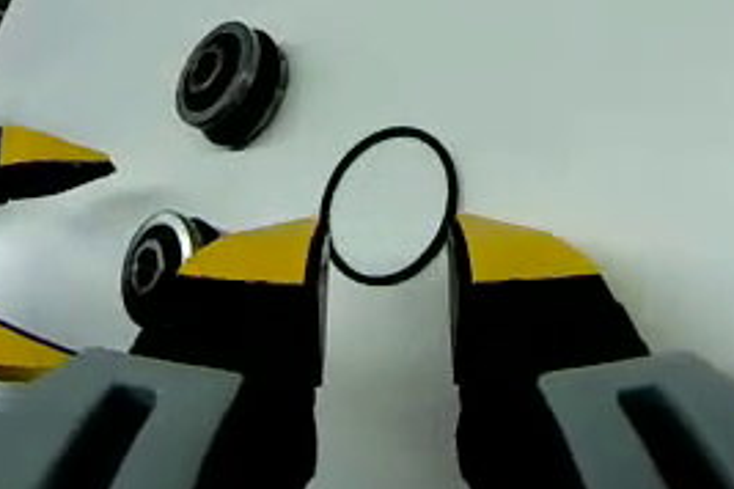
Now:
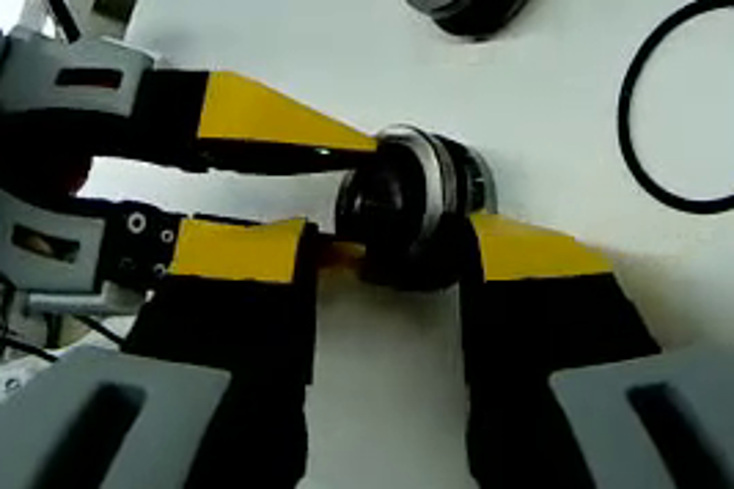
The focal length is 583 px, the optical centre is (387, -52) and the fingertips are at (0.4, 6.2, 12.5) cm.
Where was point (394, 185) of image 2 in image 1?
[159, 253]
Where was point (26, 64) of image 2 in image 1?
out of view
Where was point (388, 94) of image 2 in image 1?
[161, 186]
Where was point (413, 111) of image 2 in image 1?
[178, 199]
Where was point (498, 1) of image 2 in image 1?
[246, 120]
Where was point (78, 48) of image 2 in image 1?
out of view
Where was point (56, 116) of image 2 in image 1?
out of view
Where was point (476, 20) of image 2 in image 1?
[229, 134]
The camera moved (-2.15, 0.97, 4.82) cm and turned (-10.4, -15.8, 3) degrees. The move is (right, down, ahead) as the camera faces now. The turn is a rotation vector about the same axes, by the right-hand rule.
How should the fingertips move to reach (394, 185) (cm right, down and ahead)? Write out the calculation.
Same point in image 1: (159, 253)
Lens distortion: too large to triangulate
Estimated depth ≈ 13.1 cm
Right of the camera ≈ 0.2 cm
Down from the camera ≈ 5.7 cm
From the fingertips = (right, down, depth) - fingertips = (0.2, 5.7, 13.1) - (0.4, 6.2, 12.5) = (-0.2, -0.5, 0.6) cm
Between the fingers? maybe
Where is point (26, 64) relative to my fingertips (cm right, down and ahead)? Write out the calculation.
Same point in image 1: out of view, so can't triangulate
Estimated depth ≈ 16.1 cm
Right of the camera ≈ -11.8 cm
Down from the camera ≈ 3.8 cm
From the fingertips = (right, down, depth) - fingertips = (-11.8, 3.8, 16.1) - (0.4, 6.2, 12.5) = (-12.2, -2.4, 3.6) cm
Between the fingers? no
